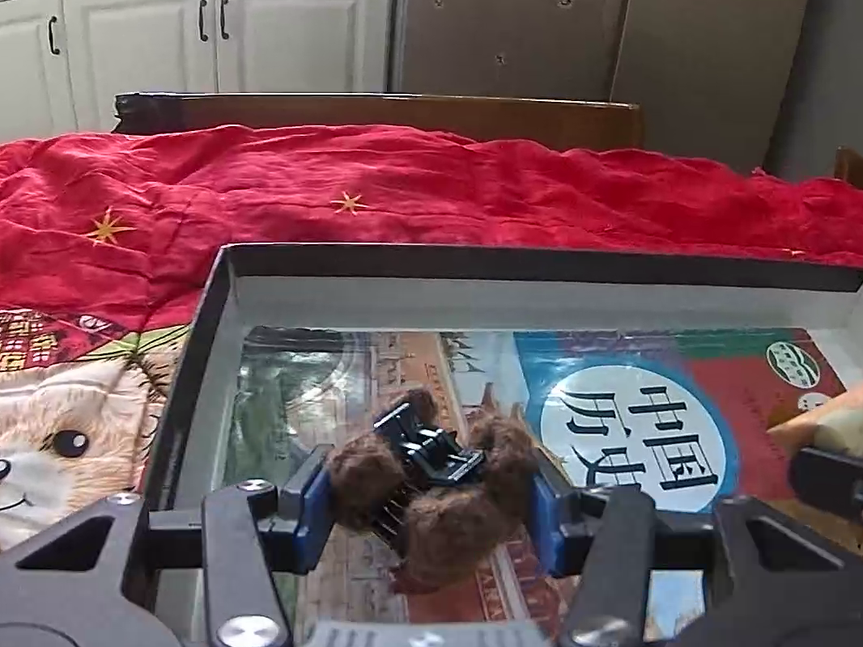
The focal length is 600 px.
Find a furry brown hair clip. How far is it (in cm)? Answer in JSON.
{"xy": [441, 521], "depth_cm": 12.2}
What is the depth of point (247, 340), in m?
0.227
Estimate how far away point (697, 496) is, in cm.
19.0
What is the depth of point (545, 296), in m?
0.247
